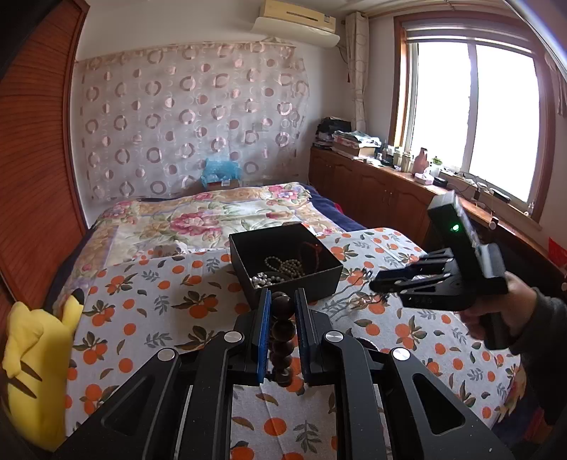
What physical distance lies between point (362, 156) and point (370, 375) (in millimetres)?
1938

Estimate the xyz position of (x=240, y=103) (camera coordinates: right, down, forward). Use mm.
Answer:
(-399, -1285, 1719)

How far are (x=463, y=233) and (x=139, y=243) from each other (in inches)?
43.39

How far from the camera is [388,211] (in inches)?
58.37

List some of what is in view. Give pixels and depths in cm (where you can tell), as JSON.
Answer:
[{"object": "yellow plush toy", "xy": [35, 354]}, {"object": "floral quilt", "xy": [198, 219], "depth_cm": 110.0}, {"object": "black open box", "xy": [322, 283], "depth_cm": 28.7}, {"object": "dark wooden bead bracelet", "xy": [283, 329]}]

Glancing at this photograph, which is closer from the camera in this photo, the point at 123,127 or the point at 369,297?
the point at 369,297

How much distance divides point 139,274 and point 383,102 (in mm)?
2275

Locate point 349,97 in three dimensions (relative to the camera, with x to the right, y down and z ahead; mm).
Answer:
(715, -1558, 1909)

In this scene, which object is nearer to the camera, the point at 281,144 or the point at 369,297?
the point at 369,297

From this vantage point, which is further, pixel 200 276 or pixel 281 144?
pixel 281 144

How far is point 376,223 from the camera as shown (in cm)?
161.7

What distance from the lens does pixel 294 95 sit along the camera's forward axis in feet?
6.043

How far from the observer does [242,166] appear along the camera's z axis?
6.769 feet

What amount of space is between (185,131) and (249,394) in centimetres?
204.8

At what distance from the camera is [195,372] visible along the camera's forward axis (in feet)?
0.202

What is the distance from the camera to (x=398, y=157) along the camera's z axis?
158.7 centimetres

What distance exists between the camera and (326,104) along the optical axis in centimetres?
201.6

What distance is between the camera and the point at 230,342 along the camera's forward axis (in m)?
0.074
